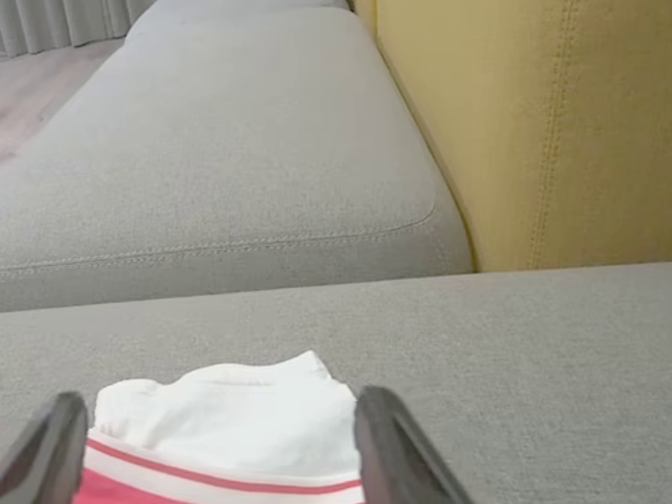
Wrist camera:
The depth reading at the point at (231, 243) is 25 inches.
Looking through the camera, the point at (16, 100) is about 107 inches away.
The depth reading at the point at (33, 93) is 109 inches.
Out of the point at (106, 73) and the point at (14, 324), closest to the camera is the point at (14, 324).
